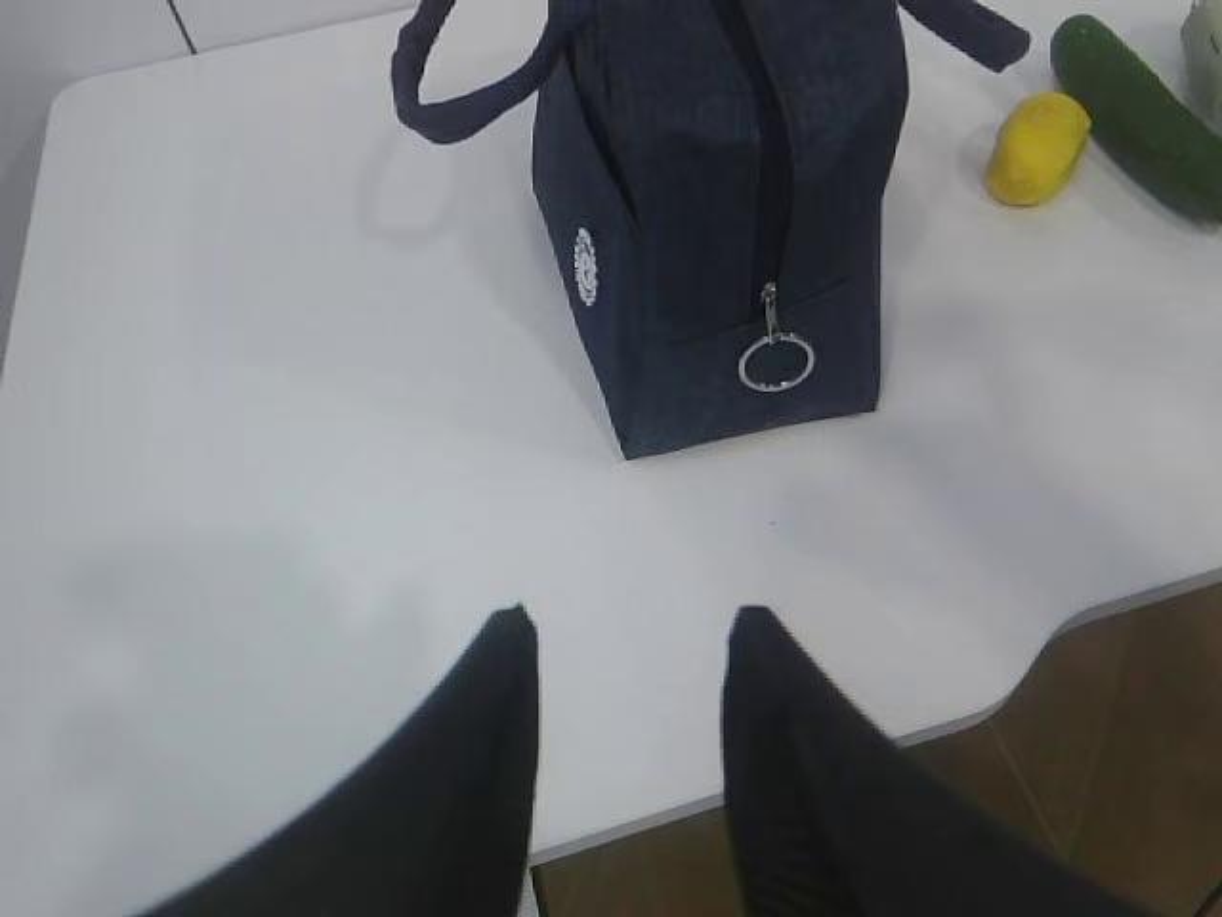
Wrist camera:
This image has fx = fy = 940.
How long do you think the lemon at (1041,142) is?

About 5.9 cm.

